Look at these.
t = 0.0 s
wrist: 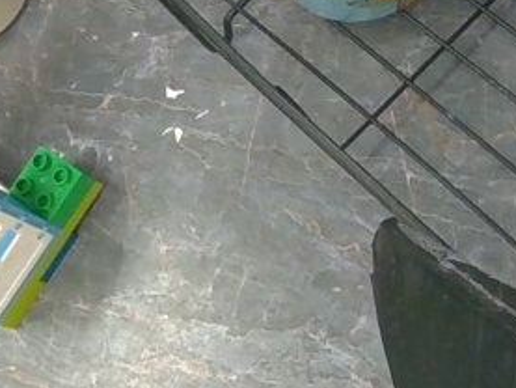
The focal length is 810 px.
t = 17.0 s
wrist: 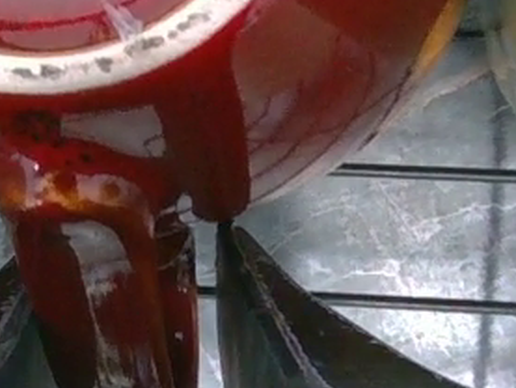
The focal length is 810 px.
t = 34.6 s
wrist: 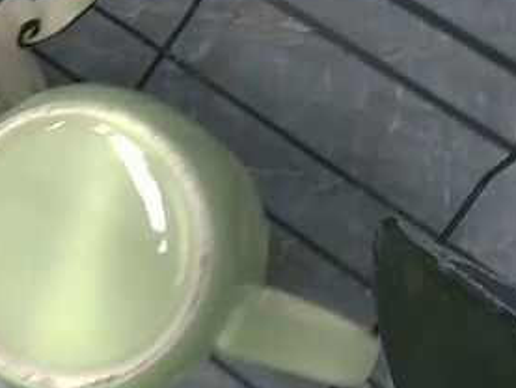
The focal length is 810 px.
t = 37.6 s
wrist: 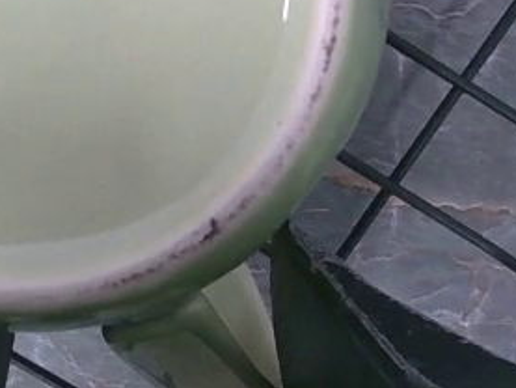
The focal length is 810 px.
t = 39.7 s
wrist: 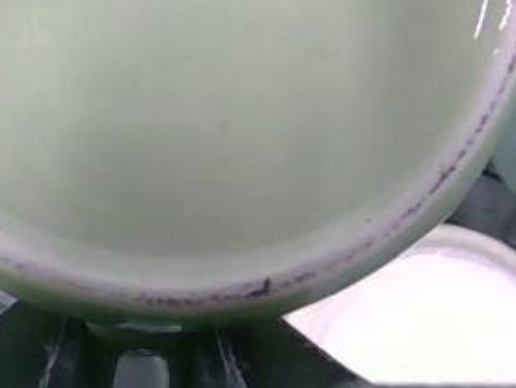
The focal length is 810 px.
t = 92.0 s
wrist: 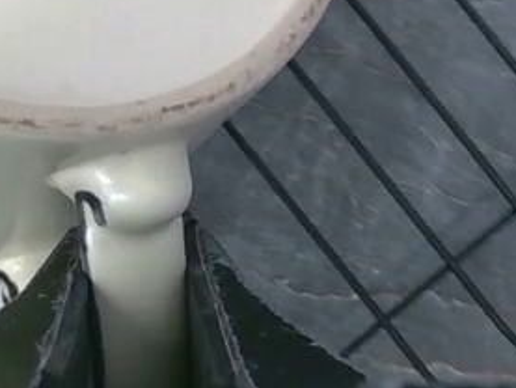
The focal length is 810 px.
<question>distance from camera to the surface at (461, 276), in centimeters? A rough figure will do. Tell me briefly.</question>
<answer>It's 26 centimetres away.</answer>
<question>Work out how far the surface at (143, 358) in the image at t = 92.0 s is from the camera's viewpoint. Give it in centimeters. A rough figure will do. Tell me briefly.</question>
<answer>12 centimetres or so.</answer>
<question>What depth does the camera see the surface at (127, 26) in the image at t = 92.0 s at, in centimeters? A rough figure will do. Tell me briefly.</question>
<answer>About 11 centimetres.</answer>
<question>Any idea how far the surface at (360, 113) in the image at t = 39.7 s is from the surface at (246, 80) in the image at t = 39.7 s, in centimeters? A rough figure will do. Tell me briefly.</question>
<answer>I get 1 centimetre.</answer>
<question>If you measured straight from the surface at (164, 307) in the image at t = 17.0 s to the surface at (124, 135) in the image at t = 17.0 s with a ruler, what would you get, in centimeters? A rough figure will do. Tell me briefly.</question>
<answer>I get 3 centimetres.</answer>
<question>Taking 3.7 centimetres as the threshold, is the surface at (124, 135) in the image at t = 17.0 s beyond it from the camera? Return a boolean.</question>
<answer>True</answer>
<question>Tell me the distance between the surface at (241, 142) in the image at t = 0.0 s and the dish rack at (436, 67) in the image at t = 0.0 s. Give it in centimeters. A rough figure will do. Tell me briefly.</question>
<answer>I get 11 centimetres.</answer>
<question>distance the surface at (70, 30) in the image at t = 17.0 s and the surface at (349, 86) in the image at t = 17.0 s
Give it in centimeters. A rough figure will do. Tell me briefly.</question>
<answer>Best guess: 3 centimetres.</answer>
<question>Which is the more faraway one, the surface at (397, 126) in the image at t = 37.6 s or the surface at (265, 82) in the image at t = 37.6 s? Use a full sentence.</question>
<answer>It's the surface at (397, 126) in the image at t = 37.6 s.</answer>
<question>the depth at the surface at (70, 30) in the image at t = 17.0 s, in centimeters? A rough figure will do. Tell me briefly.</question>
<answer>About 7 centimetres.</answer>
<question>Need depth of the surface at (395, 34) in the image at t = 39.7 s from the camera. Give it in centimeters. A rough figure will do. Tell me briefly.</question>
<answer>Depth: 8 centimetres.</answer>
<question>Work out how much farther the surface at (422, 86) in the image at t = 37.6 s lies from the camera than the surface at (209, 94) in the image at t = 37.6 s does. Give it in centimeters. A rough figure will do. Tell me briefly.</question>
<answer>It's 11 centimetres farther away.</answer>
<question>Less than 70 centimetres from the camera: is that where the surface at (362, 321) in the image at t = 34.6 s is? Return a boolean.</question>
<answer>True</answer>
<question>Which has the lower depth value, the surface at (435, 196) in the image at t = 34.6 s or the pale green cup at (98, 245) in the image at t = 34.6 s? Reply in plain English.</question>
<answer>Going with the pale green cup at (98, 245) in the image at t = 34.6 s.</answer>
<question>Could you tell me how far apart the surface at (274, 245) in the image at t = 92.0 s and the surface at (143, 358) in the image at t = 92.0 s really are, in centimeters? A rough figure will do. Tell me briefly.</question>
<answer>~14 centimetres</answer>
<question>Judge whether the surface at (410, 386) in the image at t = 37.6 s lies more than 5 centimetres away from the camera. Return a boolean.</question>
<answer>True</answer>
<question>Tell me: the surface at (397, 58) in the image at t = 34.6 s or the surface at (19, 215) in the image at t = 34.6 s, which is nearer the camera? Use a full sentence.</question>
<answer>The surface at (19, 215) in the image at t = 34.6 s is nearer.</answer>
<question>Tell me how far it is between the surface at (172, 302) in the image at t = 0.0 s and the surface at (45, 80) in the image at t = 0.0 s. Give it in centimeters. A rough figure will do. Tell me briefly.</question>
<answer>Just about 16 centimetres.</answer>
